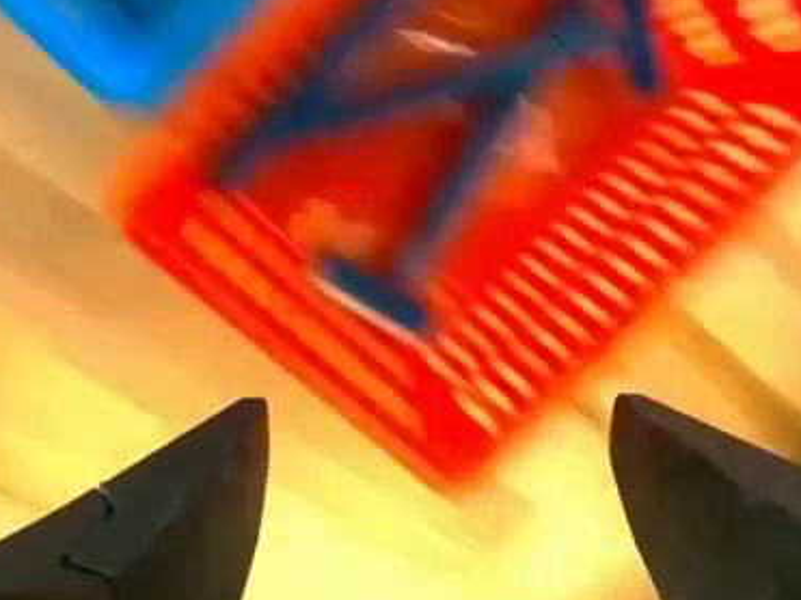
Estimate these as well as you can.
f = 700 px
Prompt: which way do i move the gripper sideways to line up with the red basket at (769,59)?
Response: right

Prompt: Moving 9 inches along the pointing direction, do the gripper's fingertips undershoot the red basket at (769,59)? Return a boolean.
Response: false

